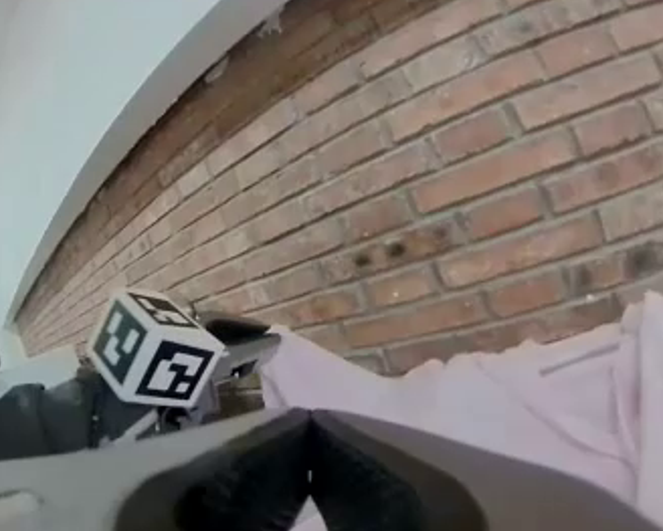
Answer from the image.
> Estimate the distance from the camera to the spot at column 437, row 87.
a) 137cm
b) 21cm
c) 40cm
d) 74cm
c
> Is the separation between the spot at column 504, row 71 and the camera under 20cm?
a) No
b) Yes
a
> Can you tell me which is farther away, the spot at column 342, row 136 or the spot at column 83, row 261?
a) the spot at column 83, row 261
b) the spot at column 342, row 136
a
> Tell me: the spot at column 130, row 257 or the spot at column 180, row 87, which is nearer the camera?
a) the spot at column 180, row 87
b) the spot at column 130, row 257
a
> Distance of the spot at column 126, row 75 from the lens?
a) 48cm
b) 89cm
a
